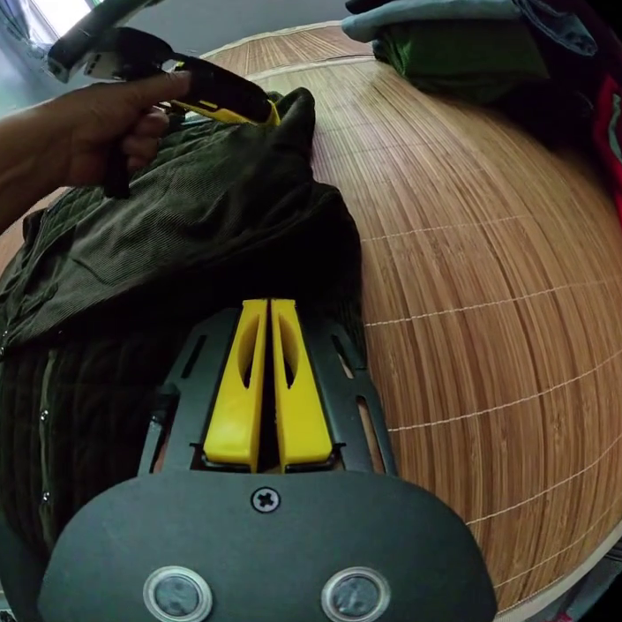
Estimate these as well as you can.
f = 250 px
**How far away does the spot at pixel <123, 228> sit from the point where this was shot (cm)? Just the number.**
21.7

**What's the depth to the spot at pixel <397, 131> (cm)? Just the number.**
23.6

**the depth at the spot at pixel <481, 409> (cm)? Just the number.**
13.1

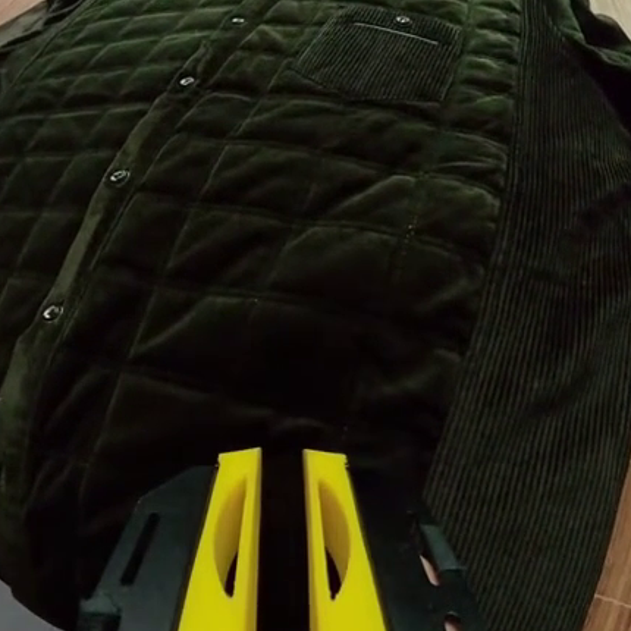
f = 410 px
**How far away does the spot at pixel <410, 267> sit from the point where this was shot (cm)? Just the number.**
20.7

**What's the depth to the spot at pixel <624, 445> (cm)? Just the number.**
16.4

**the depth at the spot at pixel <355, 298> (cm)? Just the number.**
20.2

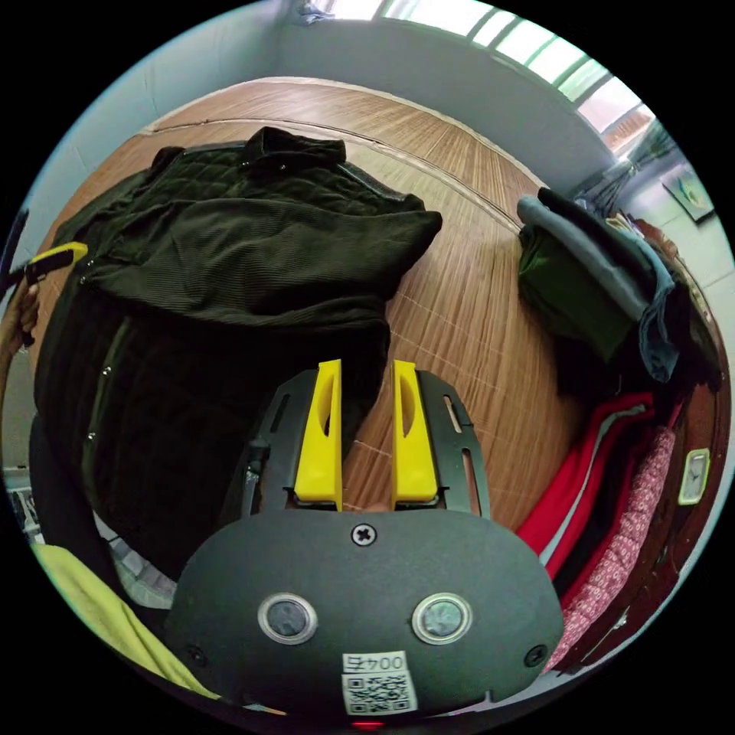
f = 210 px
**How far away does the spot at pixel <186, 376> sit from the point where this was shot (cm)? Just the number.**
17.3

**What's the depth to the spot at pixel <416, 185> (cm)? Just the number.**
30.0

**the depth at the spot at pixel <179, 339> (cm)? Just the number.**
17.3

